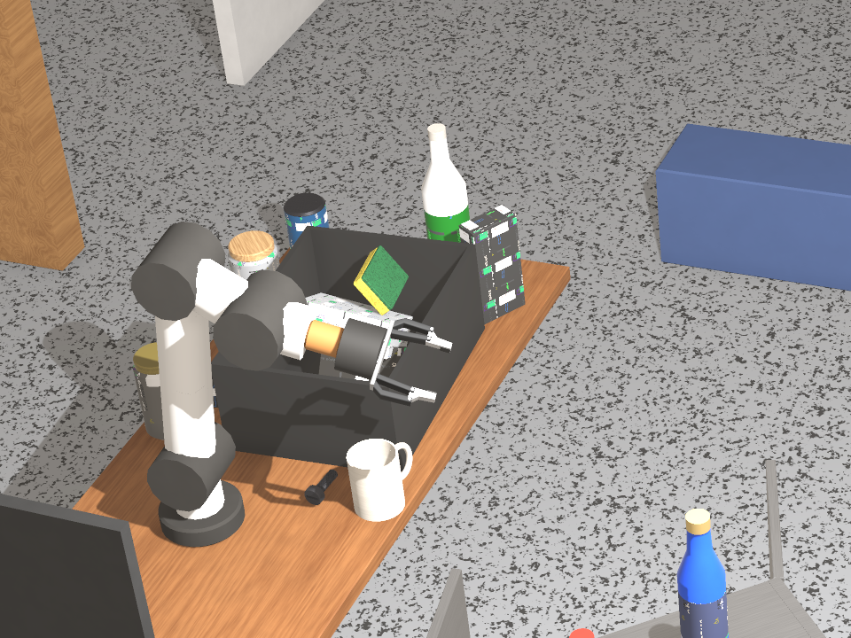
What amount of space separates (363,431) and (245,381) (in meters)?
0.202

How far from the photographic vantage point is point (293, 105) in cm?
614.5

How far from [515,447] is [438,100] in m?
1.402

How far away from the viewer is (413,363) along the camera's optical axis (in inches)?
152.72

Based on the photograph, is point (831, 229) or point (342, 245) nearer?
point (342, 245)

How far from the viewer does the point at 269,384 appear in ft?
12.704

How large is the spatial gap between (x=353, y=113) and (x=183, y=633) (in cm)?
262.7

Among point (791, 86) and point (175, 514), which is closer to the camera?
point (175, 514)

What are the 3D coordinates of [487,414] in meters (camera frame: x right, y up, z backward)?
(0.126, -0.192, -5.031)

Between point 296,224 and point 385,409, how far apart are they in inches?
24.94

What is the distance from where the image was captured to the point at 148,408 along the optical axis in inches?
157.12

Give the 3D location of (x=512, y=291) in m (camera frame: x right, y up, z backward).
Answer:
(0.147, 0.045, -4.199)

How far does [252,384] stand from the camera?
3885mm

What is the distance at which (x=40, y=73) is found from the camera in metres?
5.422

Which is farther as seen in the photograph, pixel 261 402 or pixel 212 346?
pixel 212 346

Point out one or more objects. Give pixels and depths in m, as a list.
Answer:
- box (496, 260): 4.146 m
- mug (378, 478): 3.753 m

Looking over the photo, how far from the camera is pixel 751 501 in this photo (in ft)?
15.489

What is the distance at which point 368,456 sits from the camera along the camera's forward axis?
12.540 feet
